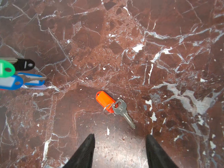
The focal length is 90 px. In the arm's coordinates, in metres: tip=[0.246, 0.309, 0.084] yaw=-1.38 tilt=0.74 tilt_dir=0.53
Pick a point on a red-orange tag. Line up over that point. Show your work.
Red-orange tag: pixel (104, 101)
Where the gripper would land: (130, 125)
Gap right in the image ≈ -0.046 m
Gap up in the image ≈ 0.040 m
Image right, in the arm's axes = (cos(yaw), sin(yaw)) = (cos(-1.38), sin(-1.38)) = (0.190, -0.982)
Image up, in the arm's axes = (-sin(yaw), cos(yaw)) = (0.982, 0.190)
Move = gap right × image right + gap up × image up = -0.046 × (0.190, -0.982) + 0.040 × (0.982, 0.190) = (0.031, 0.053) m
Goal = tip + move = (0.246, 0.309) + (0.031, 0.053) = (0.277, 0.362) m
Distance to move = √(0.031² + 0.053²) = 0.061 m
Already lined up (within 0.02 m)? 0.061 ≥ 0.02, so no
